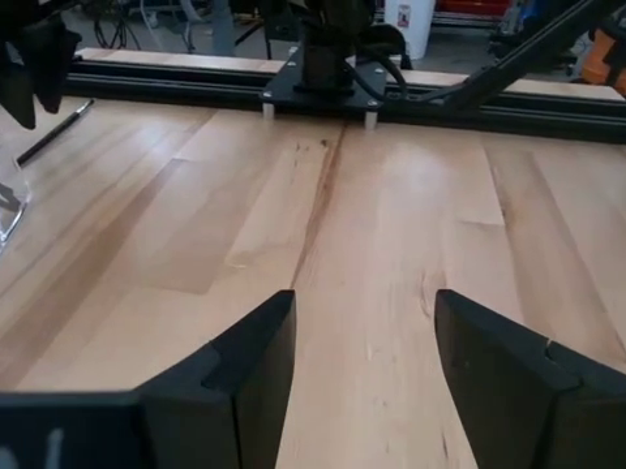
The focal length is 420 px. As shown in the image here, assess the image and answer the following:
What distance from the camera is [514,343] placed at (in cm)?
7.3

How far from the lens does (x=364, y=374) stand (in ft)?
0.671

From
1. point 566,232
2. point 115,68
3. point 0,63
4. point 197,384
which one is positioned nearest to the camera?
point 197,384

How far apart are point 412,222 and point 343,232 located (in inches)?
2.06

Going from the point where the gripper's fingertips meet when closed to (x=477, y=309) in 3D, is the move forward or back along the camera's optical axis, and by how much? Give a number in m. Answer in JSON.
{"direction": "back", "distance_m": 0.019}

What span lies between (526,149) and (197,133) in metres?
0.318

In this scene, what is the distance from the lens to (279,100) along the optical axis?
423 millimetres

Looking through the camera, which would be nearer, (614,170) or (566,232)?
(566,232)

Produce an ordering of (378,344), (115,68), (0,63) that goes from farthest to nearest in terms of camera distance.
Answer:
1. (115,68)
2. (0,63)
3. (378,344)

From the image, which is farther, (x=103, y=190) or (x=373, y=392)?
(x=103, y=190)

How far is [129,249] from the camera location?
27.8 cm

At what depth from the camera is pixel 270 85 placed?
1.478 feet

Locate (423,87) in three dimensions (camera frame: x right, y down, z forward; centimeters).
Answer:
(12.3, -16.4, 46.7)

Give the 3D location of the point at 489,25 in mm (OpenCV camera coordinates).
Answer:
(1470, -1741, 3441)

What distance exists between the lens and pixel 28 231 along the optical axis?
0.961 feet

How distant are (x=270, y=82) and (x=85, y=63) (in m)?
0.249

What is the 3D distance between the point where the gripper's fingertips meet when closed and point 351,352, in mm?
113

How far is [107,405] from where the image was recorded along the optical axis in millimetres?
35

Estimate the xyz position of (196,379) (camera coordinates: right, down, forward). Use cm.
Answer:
(-1.7, 2.1, 6.3)

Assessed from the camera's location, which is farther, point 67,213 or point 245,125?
point 245,125

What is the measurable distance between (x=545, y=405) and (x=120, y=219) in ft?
0.984

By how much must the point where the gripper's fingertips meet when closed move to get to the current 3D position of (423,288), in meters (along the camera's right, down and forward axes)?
(0.052, 0.012, 0.141)

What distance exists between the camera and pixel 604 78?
2687mm

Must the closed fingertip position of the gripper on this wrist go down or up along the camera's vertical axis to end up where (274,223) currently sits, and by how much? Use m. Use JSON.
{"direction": "up", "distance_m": 0.028}

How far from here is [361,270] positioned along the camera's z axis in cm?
26.3

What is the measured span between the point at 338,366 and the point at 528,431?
149 millimetres

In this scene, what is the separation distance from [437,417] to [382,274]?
9.5cm
